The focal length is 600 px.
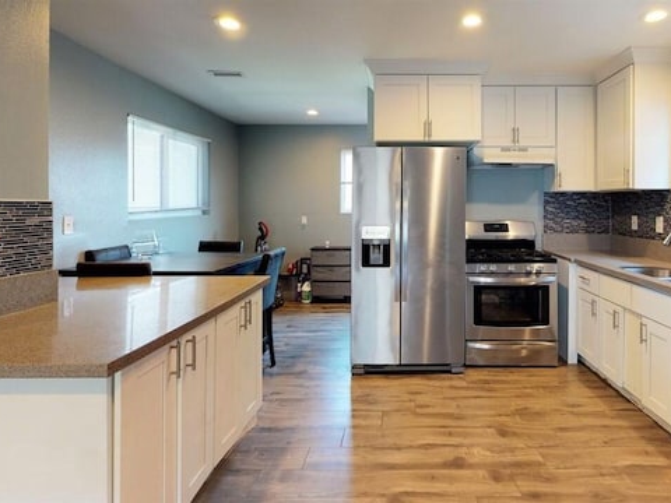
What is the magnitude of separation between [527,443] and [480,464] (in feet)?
1.31

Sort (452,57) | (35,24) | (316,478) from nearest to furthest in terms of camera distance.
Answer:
1. (35,24)
2. (316,478)
3. (452,57)

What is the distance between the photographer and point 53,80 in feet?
12.6

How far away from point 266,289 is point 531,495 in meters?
2.35

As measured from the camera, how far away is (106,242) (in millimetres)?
4532

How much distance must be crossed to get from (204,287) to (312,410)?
125 centimetres

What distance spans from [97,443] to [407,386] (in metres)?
2.96

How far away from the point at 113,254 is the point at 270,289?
1.19m

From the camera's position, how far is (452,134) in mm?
4623

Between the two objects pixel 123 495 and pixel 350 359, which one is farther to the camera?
pixel 350 359

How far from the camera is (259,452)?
9.78ft

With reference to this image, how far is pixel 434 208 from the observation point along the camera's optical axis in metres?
4.41

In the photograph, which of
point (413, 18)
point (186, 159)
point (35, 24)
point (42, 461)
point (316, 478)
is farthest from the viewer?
point (186, 159)

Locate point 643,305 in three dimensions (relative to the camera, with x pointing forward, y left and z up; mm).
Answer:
(3295, -1699, -297)

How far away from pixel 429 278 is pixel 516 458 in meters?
1.78

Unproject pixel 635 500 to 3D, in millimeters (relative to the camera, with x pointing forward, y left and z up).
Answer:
(2458, -1233, -1026)

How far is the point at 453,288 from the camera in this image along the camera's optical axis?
4478mm

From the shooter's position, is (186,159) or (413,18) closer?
(413,18)

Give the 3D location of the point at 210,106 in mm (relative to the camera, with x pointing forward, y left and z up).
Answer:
(6669, 1384, 1601)

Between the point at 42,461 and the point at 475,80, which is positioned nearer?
the point at 42,461

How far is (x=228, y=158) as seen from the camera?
7.78m

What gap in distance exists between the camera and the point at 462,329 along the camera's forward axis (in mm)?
4509

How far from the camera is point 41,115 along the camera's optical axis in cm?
221
